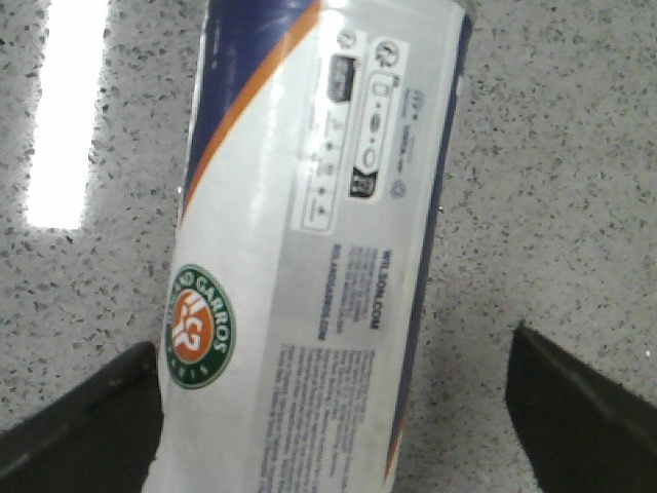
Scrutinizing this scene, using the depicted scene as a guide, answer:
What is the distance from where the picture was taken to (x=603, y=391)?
8.5 centimetres

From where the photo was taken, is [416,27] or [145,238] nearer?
[416,27]

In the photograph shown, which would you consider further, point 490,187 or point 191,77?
point 490,187

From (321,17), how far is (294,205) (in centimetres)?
3.6

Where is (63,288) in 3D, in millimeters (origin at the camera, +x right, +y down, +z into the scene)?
(-85, 17, 165)

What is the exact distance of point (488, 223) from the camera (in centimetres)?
20.8

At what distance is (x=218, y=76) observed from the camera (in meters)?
0.101

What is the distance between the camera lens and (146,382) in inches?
4.09

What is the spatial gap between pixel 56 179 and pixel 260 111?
0.096 metres

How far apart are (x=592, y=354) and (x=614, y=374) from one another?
1.7cm

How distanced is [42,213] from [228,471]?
0.341 ft

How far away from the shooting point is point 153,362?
10.8 centimetres

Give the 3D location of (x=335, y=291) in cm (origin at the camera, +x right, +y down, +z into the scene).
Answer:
(0.2, 1.2, 10.3)

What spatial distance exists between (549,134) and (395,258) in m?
0.138

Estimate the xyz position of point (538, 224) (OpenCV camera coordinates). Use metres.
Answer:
(0.090, -0.004, 0.215)

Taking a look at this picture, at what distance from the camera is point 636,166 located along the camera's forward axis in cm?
22.7

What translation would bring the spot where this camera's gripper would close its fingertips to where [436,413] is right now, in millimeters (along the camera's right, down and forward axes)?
(43, 42, 95)

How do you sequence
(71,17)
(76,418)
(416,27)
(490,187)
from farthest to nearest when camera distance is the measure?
(490,187) > (71,17) > (416,27) > (76,418)

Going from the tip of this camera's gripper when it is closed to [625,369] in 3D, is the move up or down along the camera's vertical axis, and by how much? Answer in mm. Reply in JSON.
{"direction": "down", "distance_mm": 31}

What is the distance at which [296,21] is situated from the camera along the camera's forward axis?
3.74 inches

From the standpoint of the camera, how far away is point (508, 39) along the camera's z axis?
0.201 m

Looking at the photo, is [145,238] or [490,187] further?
[490,187]

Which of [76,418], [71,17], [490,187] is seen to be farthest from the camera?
[490,187]

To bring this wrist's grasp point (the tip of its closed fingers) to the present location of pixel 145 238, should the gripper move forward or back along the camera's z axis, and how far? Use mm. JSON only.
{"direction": "forward", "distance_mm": 54}

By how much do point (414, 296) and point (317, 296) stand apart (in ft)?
0.080

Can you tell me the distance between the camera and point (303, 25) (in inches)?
3.74

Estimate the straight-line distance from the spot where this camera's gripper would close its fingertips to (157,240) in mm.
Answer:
86
